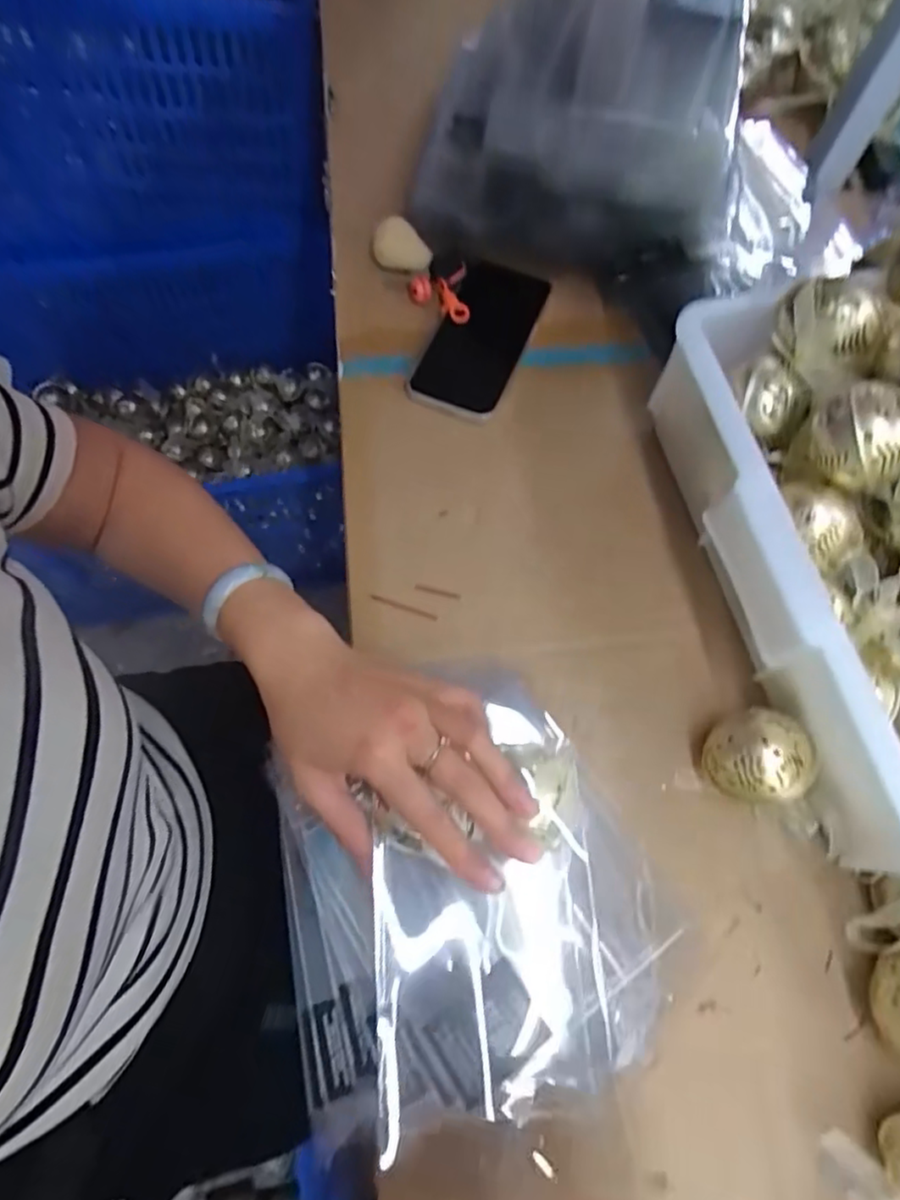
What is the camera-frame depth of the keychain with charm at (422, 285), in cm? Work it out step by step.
Opposite edges: (372, 239), (470, 312)
True size across the line of sight ≈ 9.9 cm
Size in the image = sqrt((470 - 372)^2 + (312 - 239)^2) = 122 px
Focal length ≈ 630 px
Distance = focal length * true size / size in the image = 630 * 9.9 / 122 = 51.1 cm
